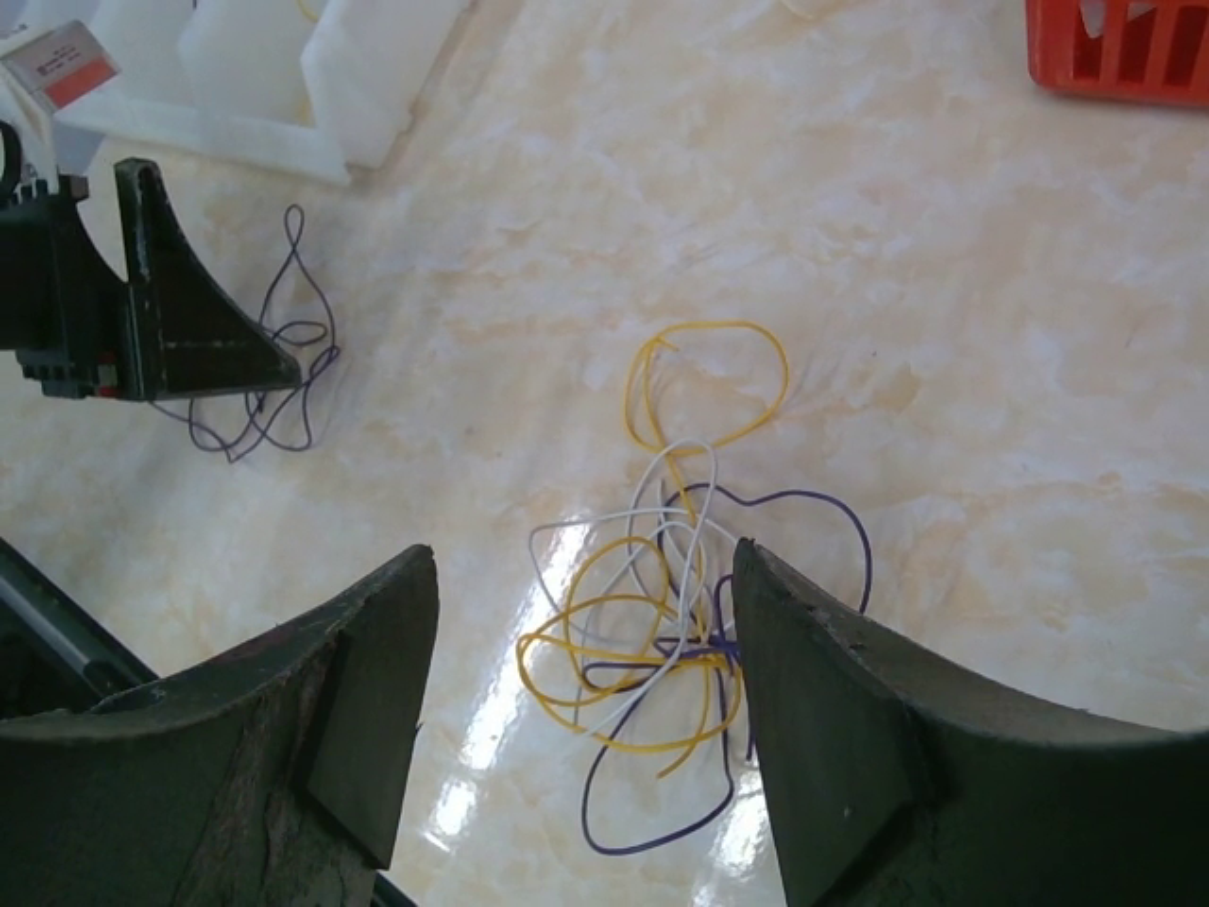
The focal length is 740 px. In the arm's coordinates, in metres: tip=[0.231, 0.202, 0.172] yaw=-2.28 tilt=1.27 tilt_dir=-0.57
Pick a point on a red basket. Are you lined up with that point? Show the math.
Red basket: pixel (1106, 48)
Where the gripper would land if lowered vertically: (758, 648)
Offset right in the picture ≈ 0.148 m
Offset up in the picture ≈ 0.196 m
Picture right, in the arm's axes = (cos(yaw), sin(yaw)) = (cos(-2.28), sin(-2.28)) = (-0.651, -0.759)
Picture up, in the arm's axes = (-sin(yaw), cos(yaw)) = (0.759, -0.651)
Move = offset right · picture right + offset up · picture up = 0.148 · (-0.651, -0.759) + 0.196 · (0.759, -0.651) = (0.052, -0.240) m
New position = tip + move = (0.231, 0.202) + (0.052, -0.240) = (0.283, -0.038) m
Distance to move = √(0.052² + (-0.240)²) = 0.246 m
Lined up (within 0.02 m)? 0.246 ≥ 0.02, so no
